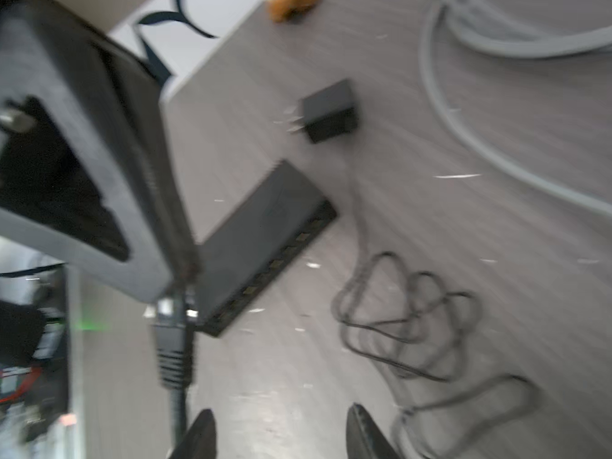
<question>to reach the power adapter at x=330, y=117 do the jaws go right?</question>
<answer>yes</answer>
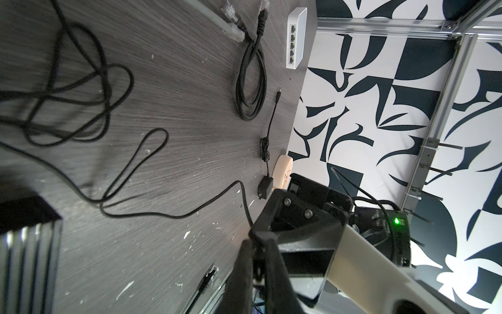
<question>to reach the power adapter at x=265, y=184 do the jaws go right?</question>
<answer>yes</answer>
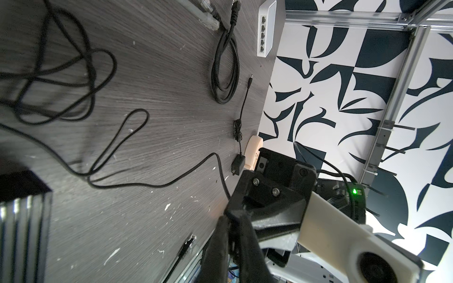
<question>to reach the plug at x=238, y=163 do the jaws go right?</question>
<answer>yes</answer>
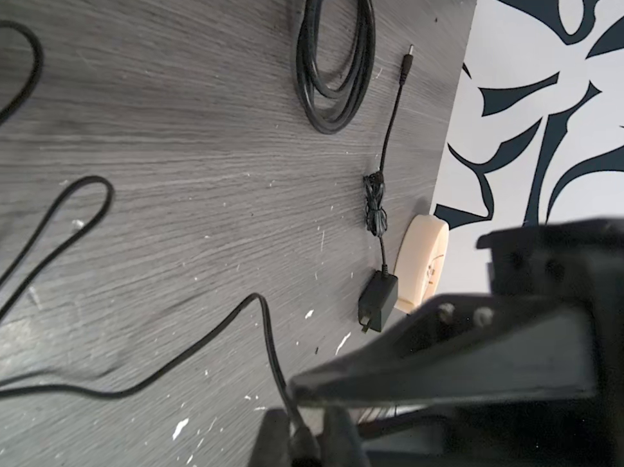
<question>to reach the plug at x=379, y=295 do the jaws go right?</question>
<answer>yes</answer>
